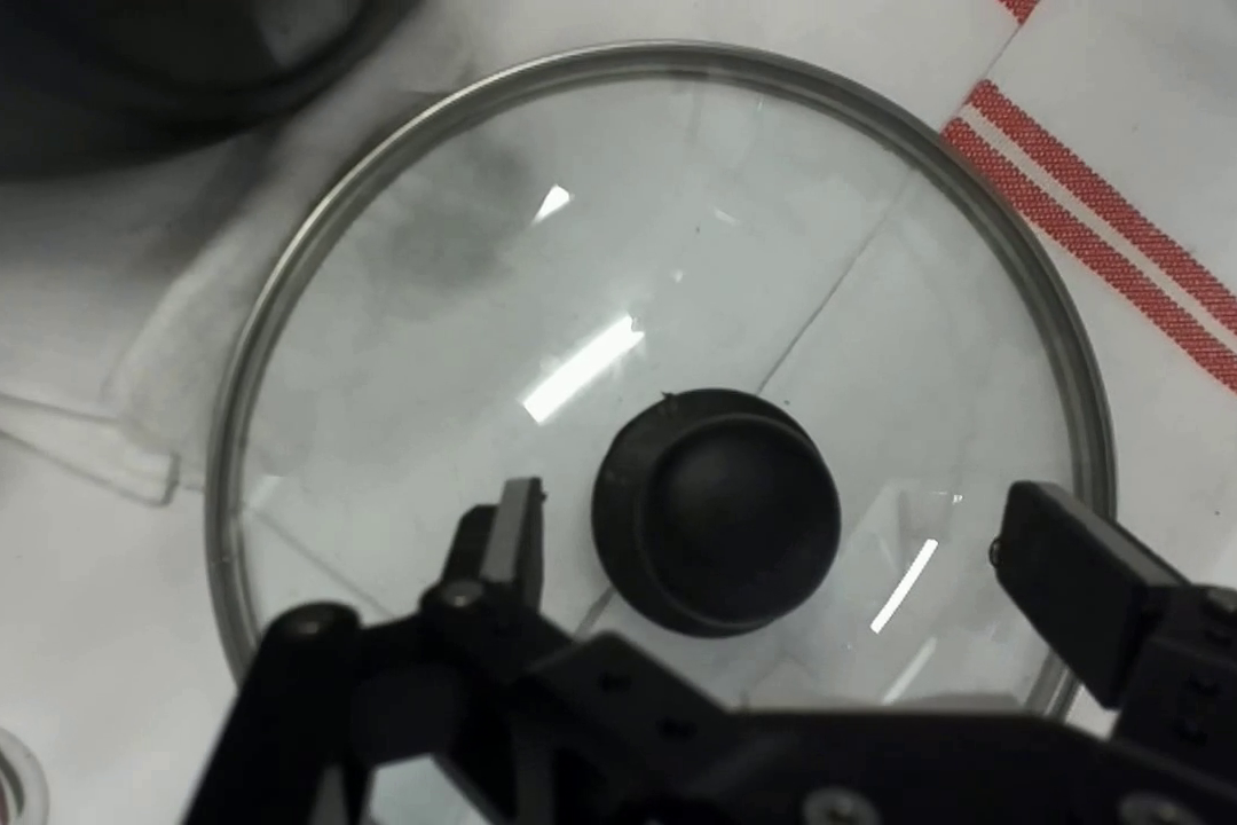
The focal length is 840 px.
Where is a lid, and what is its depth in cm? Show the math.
Position in the image: (662, 276)
Edges: (242, 338), (1104, 403)
Span in pixels = √((1104 − 242)² + (403 − 338)²) = 864 px
Real span ≈ 24.5 cm
Distance = focal length × real span / span in pixels = 840 × 24.5 / 864 = 23.8 cm
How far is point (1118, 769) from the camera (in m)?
0.077
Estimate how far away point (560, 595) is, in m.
0.237
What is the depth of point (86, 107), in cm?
16.8
